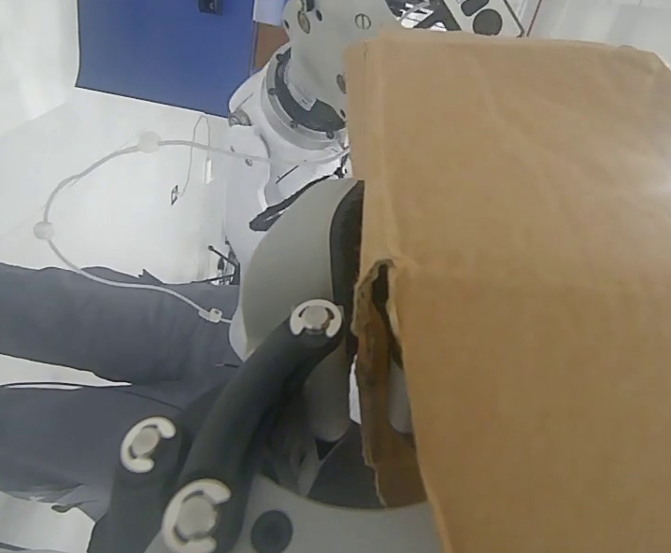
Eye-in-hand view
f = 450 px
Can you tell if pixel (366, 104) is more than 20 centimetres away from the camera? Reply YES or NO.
NO.
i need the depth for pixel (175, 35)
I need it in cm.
54.3
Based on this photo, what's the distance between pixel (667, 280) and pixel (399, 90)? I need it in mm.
67
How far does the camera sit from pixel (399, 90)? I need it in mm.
100
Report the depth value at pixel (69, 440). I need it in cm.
84.9
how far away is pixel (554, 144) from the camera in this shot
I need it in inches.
3.5
